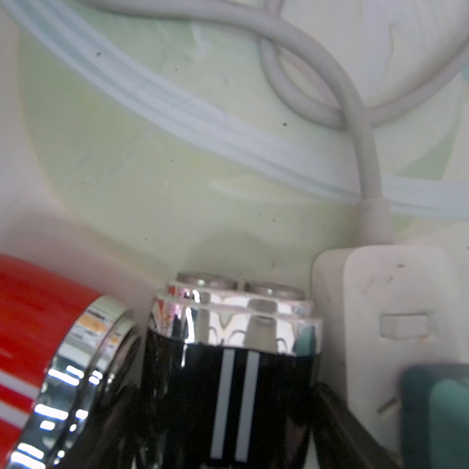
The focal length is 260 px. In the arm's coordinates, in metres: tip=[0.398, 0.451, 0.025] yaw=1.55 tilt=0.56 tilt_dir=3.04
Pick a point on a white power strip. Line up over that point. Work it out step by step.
White power strip: at (383, 290)
Going straight down, the gripper lands at: (226, 395)
Offset right in the image ≈ 0.049 m
Offset up in the image ≈ 0.036 m
Image right, in the arm's axes = (cos(yaw), sin(yaw)) = (cos(1.55), sin(1.55)) = (0.021, 1.000)
Image up, in the arm's axes = (-sin(yaw), cos(yaw)) = (-1.000, 0.021)
Move = offset right · image right + offset up · image up = 0.049 · (0.021, 1.000) + 0.036 · (-1.000, 0.021) = (-0.035, 0.050) m
Target = tip + move = (0.398, 0.451) + (-0.035, 0.050) = (0.363, 0.501) m
Length of the move = √((-0.035)² + 0.050²) = 0.061 m
Lined up before moving (within 0.02 m)? 0.061 ≥ 0.02, so no
